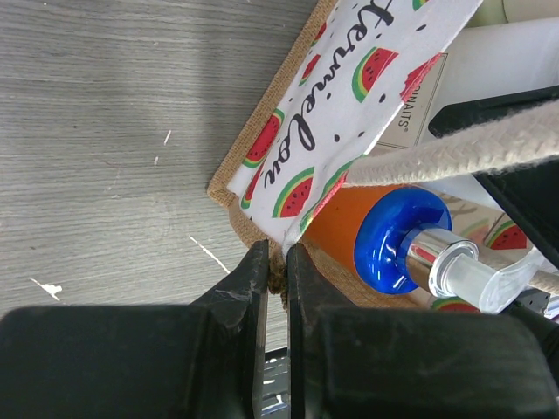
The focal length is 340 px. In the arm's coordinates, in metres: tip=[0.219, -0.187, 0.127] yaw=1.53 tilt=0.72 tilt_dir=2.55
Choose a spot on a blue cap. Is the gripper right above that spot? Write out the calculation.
Blue cap: at (397, 237)
Going straight down, the gripper lands at: (266, 242)
Error right in the picture ≈ 0.053 m
Error up in the picture ≈ 0.004 m
Picture right, in the arm's axes = (cos(yaw), sin(yaw)) = (cos(1.53), sin(1.53)) = (0.041, 0.999)
Picture up, in the arm's axes = (-sin(yaw), cos(yaw)) = (-0.999, 0.041)
Move = error right × picture right + error up × picture up = 0.053 × (0.041, 0.999) + 0.004 × (-0.999, 0.041) = (-0.002, 0.053) m
Goal = tip + move = (0.219, -0.187) + (-0.002, 0.053) = (0.217, -0.134) m
Distance to move = √((-0.002)² + 0.053²) = 0.053 m
Lined up (within 0.02 m)? 0.053 ≥ 0.02, so no
